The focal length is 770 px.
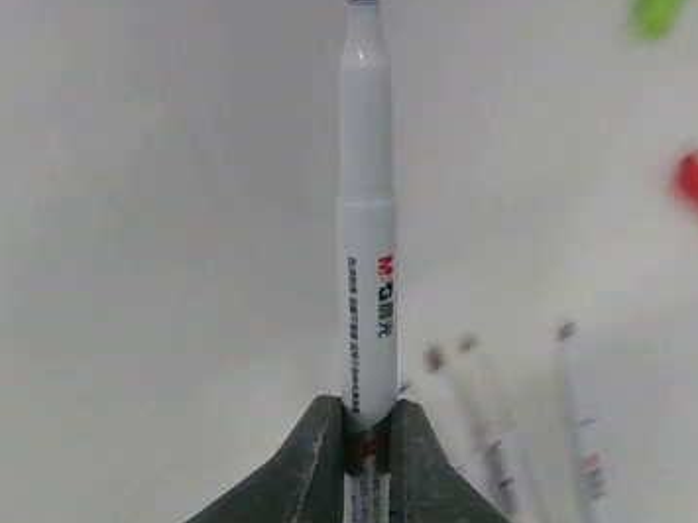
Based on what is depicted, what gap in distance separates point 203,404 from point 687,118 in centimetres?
18.8

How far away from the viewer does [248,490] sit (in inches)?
3.83

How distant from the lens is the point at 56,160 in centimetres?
23.0

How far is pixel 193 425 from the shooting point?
0.232m

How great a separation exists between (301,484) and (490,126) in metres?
0.176

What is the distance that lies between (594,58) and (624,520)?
0.517 ft

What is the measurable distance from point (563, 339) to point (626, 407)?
0.112 ft

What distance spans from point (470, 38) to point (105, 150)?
0.118 m

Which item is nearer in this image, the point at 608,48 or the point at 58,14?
the point at 58,14

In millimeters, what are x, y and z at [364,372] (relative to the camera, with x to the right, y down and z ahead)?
(3, 19, 133)

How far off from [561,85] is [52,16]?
0.516 feet

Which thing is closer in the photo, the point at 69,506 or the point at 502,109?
the point at 69,506

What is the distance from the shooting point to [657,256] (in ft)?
0.850

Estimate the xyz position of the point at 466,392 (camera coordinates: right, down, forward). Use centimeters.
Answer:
(3.8, 4.2, 24.4)

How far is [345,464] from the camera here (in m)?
0.142

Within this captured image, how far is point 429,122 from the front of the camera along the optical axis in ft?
0.814

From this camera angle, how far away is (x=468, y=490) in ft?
0.315

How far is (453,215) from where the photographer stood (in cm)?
24.8

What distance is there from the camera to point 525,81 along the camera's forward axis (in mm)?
254

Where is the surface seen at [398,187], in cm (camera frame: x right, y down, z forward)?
(1.6, -2.3, 24.5)

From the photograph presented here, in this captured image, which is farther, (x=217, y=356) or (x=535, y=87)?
(x=535, y=87)
